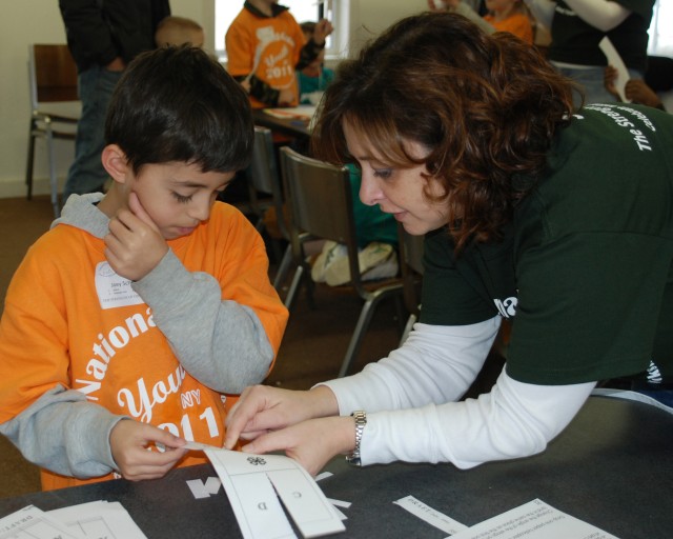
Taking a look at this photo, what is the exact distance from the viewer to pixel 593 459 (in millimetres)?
1085

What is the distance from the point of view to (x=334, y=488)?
1008mm

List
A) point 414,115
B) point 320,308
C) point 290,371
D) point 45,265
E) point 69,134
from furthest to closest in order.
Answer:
point 69,134 > point 320,308 > point 290,371 > point 45,265 > point 414,115

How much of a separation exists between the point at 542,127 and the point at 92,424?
0.68 meters

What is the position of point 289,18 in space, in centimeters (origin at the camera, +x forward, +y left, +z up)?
(458, 26, 139)

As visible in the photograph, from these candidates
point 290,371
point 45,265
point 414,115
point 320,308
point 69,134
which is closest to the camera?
point 414,115

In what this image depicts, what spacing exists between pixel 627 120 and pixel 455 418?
0.45 m

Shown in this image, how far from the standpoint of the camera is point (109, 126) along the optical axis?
49.5 inches

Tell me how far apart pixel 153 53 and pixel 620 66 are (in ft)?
8.39

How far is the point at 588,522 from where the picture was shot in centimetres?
94

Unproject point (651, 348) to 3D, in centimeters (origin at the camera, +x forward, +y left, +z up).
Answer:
(100, -38, -10)

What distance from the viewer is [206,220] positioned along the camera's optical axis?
1291mm

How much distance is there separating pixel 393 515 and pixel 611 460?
0.33 meters

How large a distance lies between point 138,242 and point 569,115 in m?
0.60

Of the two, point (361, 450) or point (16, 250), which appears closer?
point (361, 450)

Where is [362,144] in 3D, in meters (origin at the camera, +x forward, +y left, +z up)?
(1.07, -0.03, 0.16)

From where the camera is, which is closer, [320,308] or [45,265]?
[45,265]

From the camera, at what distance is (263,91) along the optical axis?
14.1 feet

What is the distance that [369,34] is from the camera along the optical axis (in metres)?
1.15

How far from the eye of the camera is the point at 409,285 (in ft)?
8.23

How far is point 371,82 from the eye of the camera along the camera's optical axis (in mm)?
1054

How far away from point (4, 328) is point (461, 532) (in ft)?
2.22

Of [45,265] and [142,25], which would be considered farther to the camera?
[142,25]
